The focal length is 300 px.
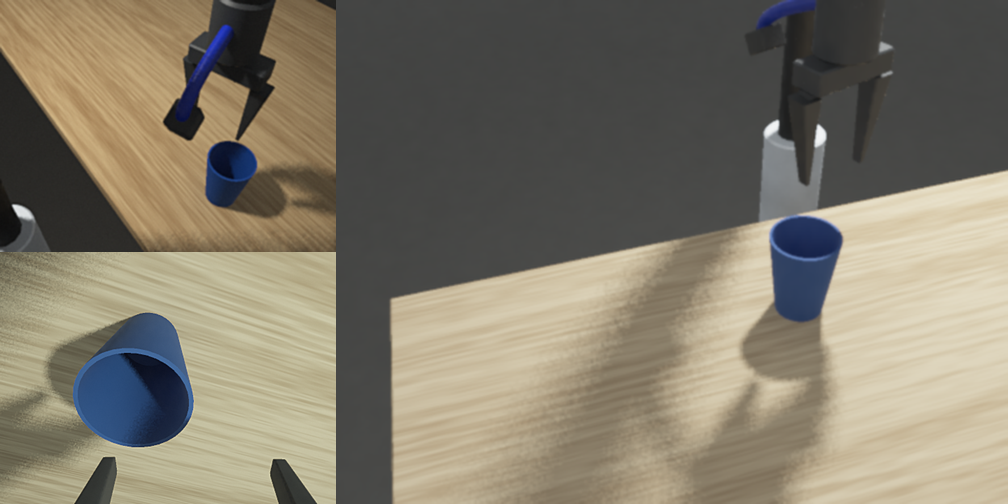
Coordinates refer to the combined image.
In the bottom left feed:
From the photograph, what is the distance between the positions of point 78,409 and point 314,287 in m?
0.210

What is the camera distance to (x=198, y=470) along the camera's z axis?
1.186 ft

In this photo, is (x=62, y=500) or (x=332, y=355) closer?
(x=332, y=355)

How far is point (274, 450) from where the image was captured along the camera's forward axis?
1.115 ft

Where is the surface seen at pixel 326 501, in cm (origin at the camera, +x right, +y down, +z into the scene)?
(20.6, 16.1, 38.1)

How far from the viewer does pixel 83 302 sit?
10.33 inches

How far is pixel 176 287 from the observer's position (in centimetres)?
25.1

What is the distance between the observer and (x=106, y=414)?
22.0 cm

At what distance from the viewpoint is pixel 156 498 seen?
1.284ft

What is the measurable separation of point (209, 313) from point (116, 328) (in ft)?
0.277

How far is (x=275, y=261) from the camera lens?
236 mm

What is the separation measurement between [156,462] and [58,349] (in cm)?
17.2

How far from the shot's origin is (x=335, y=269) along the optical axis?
0.237m

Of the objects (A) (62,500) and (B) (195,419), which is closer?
(B) (195,419)

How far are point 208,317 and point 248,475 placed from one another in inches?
8.27

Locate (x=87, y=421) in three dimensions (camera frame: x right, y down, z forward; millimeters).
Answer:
(-54, 29, 202)
